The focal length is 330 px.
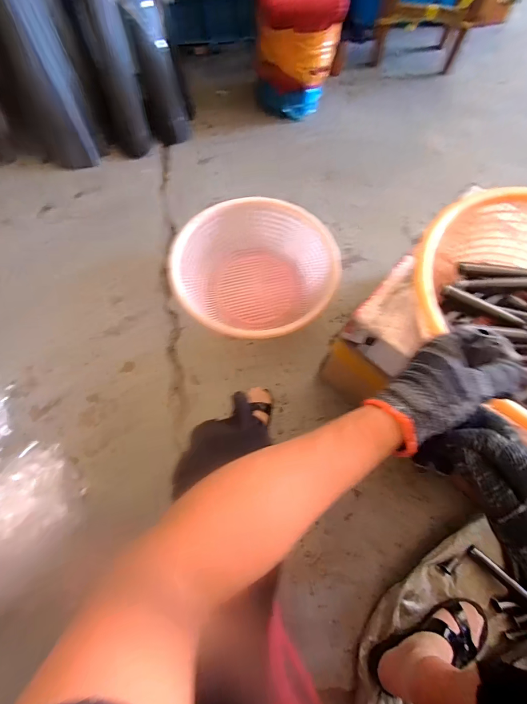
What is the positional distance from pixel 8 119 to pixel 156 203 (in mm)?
486

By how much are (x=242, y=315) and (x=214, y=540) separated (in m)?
0.697

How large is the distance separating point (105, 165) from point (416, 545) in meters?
1.352

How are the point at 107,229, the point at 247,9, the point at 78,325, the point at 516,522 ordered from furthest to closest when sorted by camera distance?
the point at 247,9 > the point at 107,229 > the point at 78,325 > the point at 516,522

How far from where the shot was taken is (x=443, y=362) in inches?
10.82

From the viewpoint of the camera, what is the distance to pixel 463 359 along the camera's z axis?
0.283 m

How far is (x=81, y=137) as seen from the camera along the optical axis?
1.024 meters

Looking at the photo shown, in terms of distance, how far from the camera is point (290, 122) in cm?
119.6

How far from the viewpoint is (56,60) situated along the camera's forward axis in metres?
0.912

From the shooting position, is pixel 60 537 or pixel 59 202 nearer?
pixel 60 537

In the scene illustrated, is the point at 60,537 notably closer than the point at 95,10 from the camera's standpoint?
Yes

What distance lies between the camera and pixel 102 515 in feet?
2.362

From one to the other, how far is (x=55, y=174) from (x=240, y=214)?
0.636 metres

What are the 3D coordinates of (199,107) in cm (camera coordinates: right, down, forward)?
(-21.1, -80.3, 109.7)

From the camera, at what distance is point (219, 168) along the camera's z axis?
1107 mm

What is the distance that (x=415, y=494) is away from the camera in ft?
2.384

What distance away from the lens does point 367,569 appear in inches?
27.34

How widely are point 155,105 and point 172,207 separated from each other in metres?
0.326

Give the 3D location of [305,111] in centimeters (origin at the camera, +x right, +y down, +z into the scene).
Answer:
(14.9, -85.1, 118.3)

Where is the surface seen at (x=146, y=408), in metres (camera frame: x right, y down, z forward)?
(-0.284, 0.138, 0.808)

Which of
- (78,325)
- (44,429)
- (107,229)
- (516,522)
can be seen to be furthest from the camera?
(107,229)

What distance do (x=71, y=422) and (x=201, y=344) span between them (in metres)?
0.346

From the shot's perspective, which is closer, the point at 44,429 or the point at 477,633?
the point at 477,633
